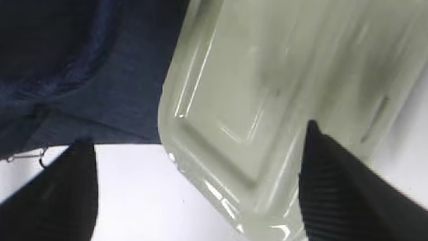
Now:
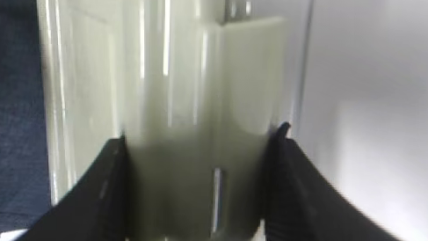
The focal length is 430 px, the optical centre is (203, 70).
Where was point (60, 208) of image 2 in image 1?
on the gripper
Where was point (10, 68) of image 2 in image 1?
out of view
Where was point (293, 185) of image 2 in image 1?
on the gripper
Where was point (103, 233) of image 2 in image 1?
on the gripper
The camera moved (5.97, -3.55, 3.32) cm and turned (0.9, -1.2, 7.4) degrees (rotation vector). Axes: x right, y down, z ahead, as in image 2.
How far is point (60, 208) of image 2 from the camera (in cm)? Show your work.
Same point in image 1: it moves with the camera, so can't triangulate
Estimated depth ~ 8.1 cm
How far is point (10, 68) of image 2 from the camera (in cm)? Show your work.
Same point in image 1: out of view, so can't triangulate
Estimated depth ~ 20.8 cm
